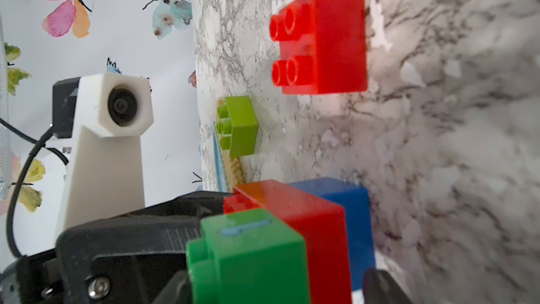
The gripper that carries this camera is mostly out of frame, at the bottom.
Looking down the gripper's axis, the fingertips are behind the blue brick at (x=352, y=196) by 1in.
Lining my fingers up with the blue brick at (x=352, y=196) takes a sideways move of 1in right.
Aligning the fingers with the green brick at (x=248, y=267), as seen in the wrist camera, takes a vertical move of 1in up.
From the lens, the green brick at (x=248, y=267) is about 3in away.
